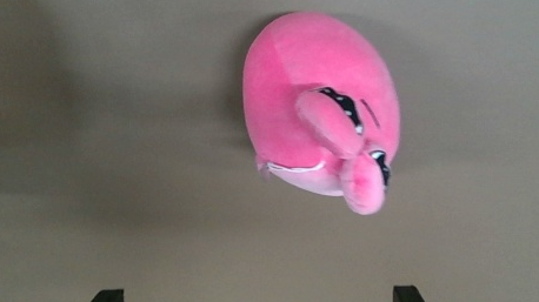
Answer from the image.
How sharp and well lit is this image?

The image is dim and slightly soft, with faint shadows on the surface.

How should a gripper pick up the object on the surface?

Gently squeeze its soft, rounded body.

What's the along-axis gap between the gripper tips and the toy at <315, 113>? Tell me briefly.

Roughly 7.0 inches.

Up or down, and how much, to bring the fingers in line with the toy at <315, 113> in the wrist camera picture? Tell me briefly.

Around 2.0 inches up, I think.

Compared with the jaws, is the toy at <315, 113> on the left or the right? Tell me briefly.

From what I can see, right.

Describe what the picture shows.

A pink plush toy with embroidered black and white eyes lies on a plain grayish-brown surface, with two dark tips visible at the bottom edge.

